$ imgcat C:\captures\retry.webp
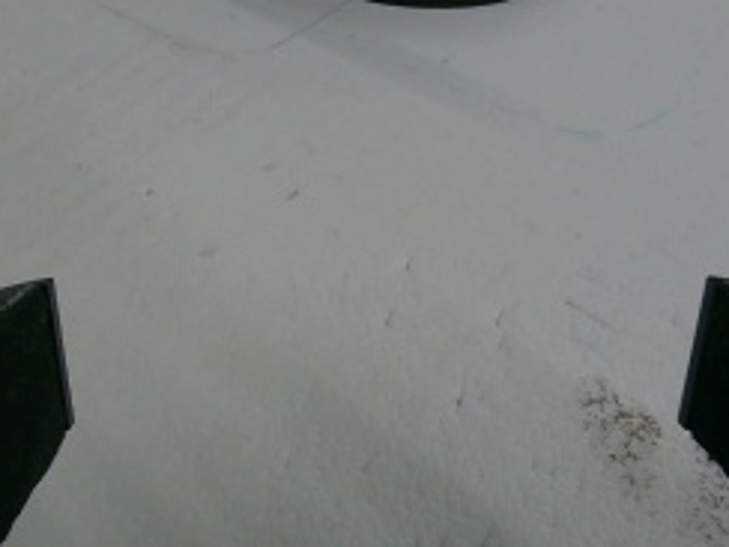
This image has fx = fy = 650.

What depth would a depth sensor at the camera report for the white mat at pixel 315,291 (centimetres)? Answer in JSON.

{"estimate_cm": 17.4}

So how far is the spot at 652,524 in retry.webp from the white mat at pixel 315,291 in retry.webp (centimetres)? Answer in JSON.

{"estimate_cm": 9.4}

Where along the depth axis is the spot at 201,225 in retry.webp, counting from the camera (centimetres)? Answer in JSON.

{"estimate_cm": 18.8}

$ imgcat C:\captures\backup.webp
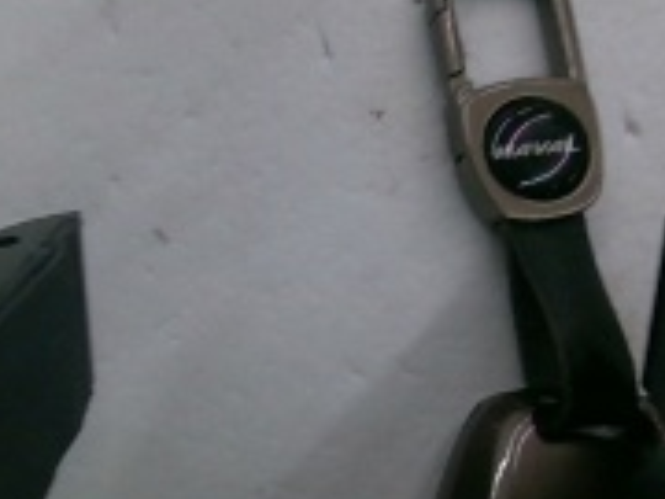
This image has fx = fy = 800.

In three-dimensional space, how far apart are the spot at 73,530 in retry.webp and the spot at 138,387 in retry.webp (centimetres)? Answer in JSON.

{"estimate_cm": 3.5}

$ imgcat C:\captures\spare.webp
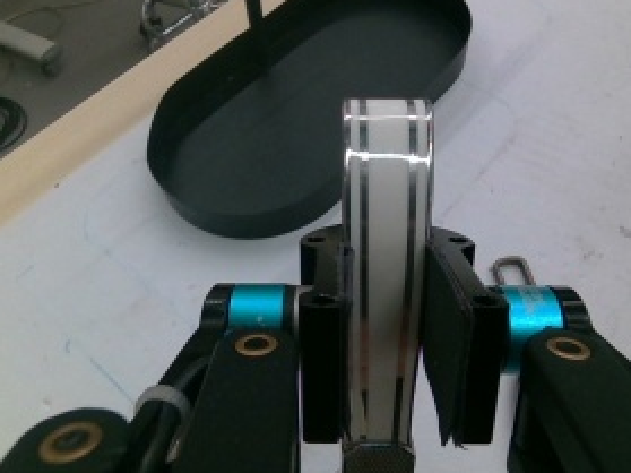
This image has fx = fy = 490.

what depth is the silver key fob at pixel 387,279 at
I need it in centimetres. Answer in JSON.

{"estimate_cm": 9.2}

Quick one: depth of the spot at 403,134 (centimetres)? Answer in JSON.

{"estimate_cm": 8.8}

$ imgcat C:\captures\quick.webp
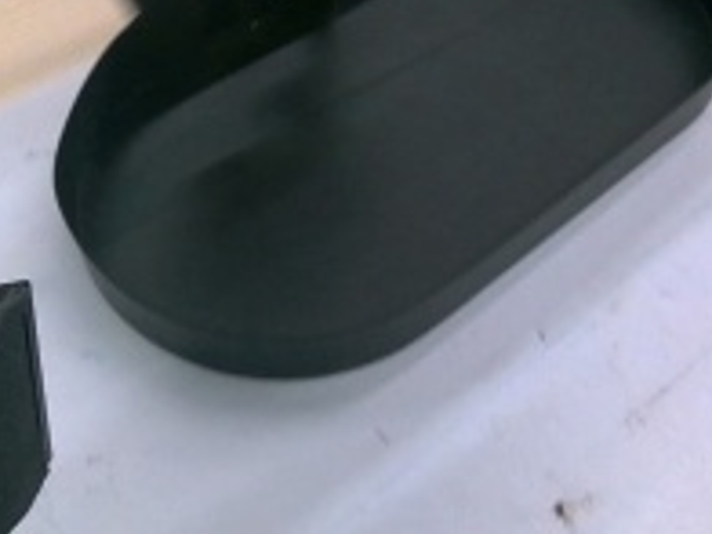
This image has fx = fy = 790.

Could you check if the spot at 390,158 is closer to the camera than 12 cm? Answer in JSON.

{"estimate": false}

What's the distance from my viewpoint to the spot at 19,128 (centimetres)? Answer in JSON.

{"estimate_cm": 29.8}

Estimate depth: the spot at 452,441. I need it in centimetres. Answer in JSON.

{"estimate_cm": 24.3}

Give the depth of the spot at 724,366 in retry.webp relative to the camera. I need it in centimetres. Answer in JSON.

{"estimate_cm": 9.3}

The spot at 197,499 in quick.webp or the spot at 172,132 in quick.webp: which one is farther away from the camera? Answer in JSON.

{"estimate": "spot at 172,132 in quick.webp"}

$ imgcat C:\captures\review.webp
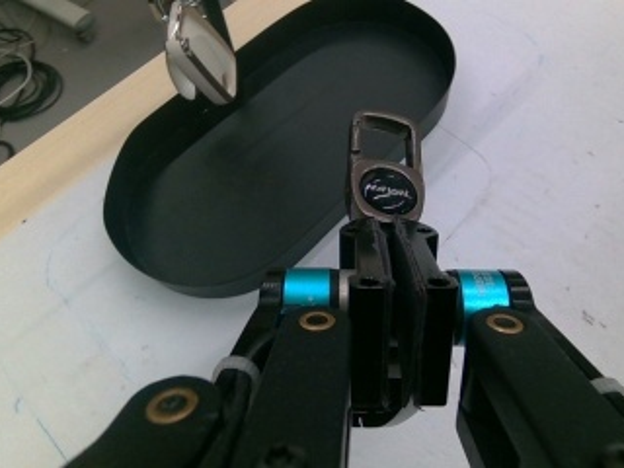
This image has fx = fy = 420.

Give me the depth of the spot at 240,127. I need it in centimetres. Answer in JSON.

{"estimate_cm": 34.4}

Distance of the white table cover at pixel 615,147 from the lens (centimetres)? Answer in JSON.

{"estimate_cm": 30.4}

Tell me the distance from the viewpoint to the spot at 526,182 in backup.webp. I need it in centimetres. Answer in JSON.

{"estimate_cm": 11.6}

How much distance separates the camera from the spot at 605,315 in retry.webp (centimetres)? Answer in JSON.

{"estimate_cm": 17.4}

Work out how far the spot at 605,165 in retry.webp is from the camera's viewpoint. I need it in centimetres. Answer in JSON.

{"estimate_cm": 21.1}

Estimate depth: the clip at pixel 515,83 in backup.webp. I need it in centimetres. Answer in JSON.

{"estimate_cm": 11.9}

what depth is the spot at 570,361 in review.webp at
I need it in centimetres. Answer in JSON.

{"estimate_cm": 6.0}

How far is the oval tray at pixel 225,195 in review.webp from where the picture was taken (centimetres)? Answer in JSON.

{"estimate_cm": 31.9}

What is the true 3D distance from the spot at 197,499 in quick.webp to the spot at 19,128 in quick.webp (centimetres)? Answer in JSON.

{"estimate_cm": 16.1}

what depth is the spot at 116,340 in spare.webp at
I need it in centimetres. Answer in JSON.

{"estimate_cm": 30.5}

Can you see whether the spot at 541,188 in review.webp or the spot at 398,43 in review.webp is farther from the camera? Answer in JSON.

{"estimate": "spot at 398,43 in review.webp"}

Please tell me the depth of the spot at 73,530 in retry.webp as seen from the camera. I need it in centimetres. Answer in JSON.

{"estimate_cm": 13.1}

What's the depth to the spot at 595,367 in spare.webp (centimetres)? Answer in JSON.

{"estimate_cm": 6.5}

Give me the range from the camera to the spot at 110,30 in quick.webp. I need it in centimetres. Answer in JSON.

{"estimate_cm": 35.4}

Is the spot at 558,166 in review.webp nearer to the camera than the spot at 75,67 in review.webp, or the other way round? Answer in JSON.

{"estimate": "spot at 558,166 in review.webp"}

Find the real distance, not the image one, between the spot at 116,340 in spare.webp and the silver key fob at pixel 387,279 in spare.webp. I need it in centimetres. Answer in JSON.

{"estimate_cm": 25.9}

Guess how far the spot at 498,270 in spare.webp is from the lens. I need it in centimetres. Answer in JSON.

{"estimate_cm": 30.3}

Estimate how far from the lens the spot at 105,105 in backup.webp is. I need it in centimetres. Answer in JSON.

{"estimate_cm": 11.9}

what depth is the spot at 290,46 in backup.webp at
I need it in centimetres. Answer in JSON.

{"estimate_cm": 12.4}

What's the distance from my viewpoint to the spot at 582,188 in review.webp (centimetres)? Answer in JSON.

{"estimate_cm": 29.4}

